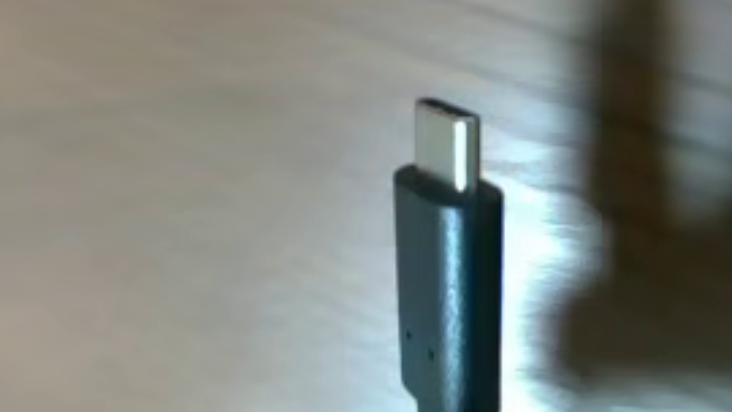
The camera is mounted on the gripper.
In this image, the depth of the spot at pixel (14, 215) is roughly 14.2 cm.
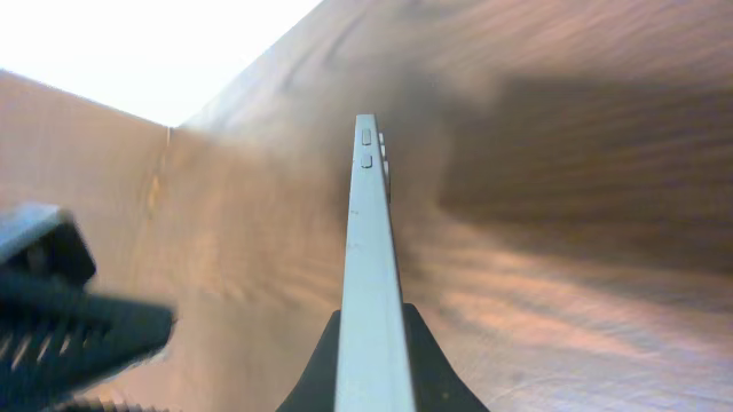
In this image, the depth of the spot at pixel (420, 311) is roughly 22.6 cm.
